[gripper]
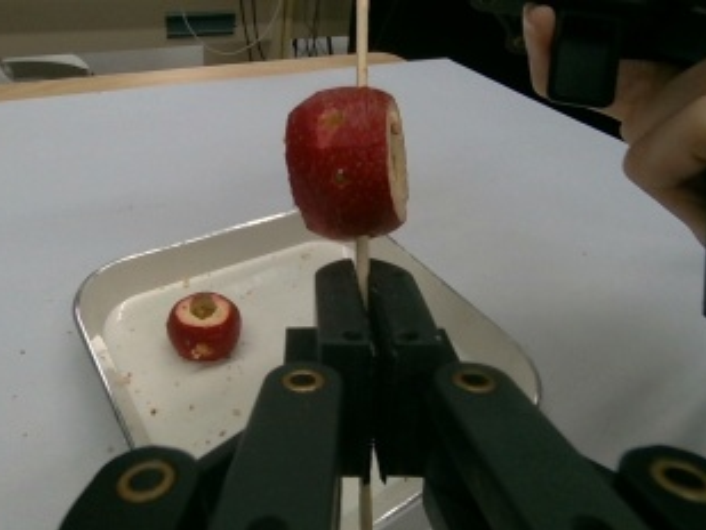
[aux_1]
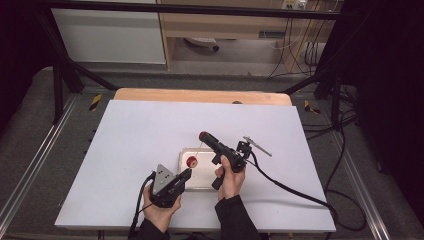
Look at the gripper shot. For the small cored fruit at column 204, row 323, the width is 2.7 cm.
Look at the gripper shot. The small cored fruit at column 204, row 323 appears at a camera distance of 19.2 cm.
